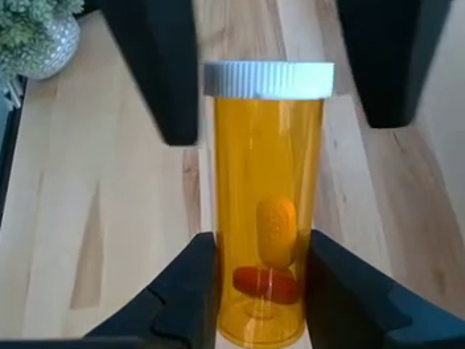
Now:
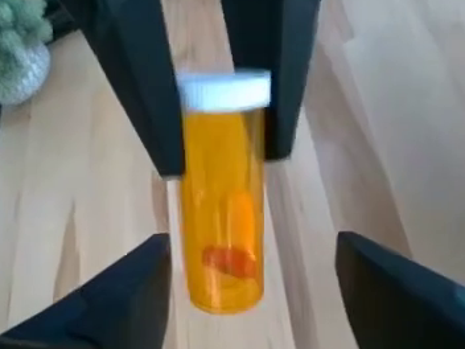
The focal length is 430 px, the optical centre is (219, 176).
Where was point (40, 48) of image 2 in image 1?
[70, 21]
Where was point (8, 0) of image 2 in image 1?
out of view
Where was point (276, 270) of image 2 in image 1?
hidden
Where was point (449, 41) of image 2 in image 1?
out of view
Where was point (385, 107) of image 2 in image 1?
[443, 99]
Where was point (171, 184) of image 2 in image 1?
[203, 170]
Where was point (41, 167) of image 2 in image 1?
[66, 145]
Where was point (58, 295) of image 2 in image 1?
[79, 279]
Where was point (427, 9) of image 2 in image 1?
out of view
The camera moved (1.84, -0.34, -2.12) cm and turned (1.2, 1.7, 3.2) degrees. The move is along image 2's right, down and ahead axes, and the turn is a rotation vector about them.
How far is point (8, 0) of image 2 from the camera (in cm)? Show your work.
In image 1: out of view, so can't triangulate
Depth ~ 42.4 cm
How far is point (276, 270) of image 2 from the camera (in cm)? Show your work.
In image 1: hidden, so can't triangulate
Depth ~ 30.8 cm
